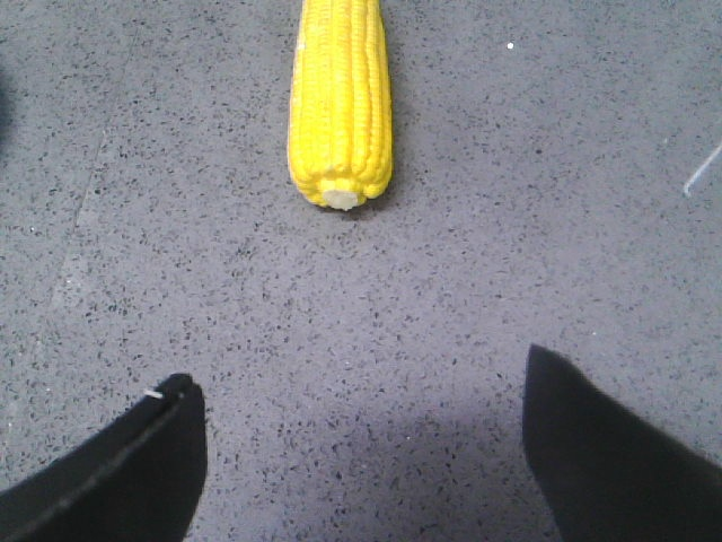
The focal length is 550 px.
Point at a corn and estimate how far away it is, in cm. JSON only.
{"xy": [340, 124], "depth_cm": 25.5}
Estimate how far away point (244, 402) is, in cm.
24.0
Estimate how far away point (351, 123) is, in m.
0.257
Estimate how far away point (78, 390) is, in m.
0.239
